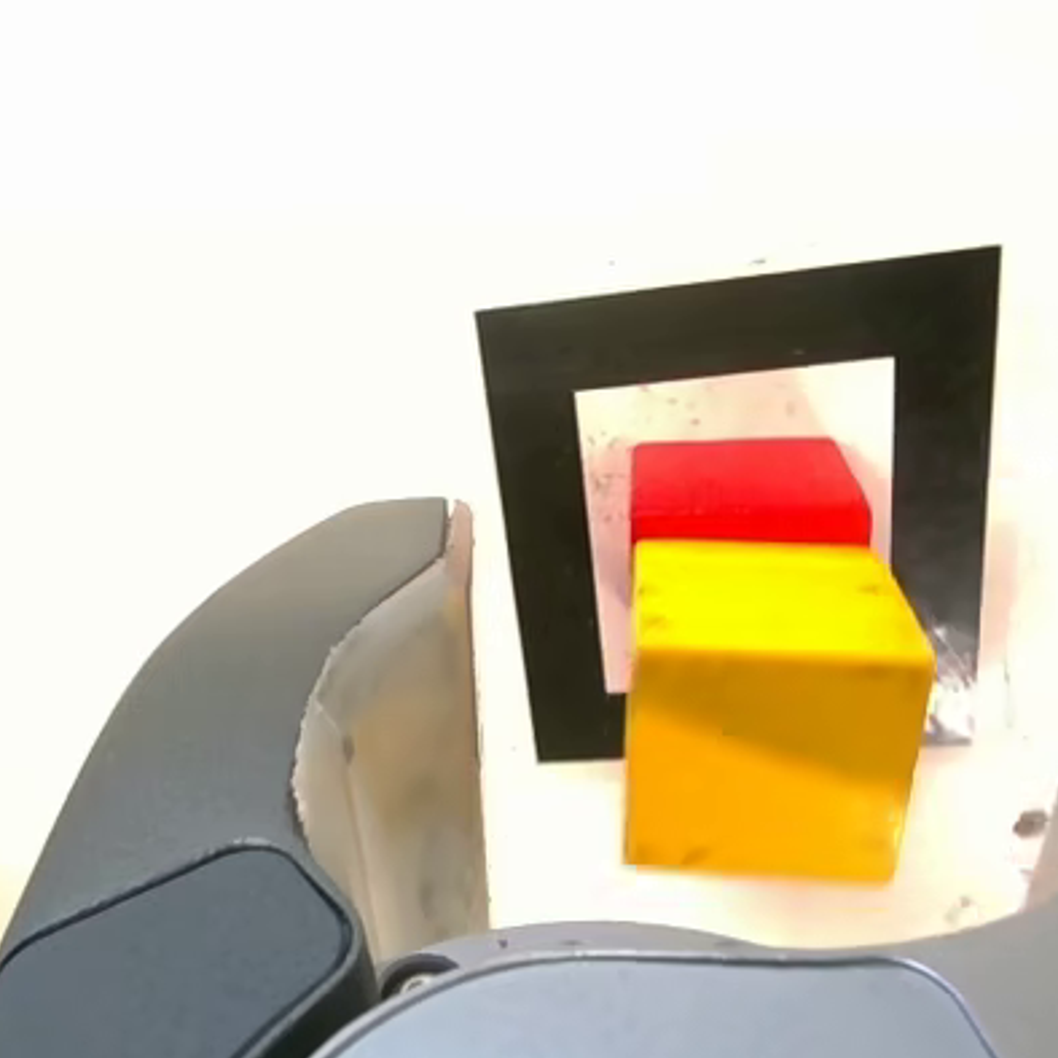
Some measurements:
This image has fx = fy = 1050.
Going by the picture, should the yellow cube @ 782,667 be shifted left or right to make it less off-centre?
left
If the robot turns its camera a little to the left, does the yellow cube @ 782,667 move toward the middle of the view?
no
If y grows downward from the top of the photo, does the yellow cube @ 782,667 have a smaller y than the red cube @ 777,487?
no
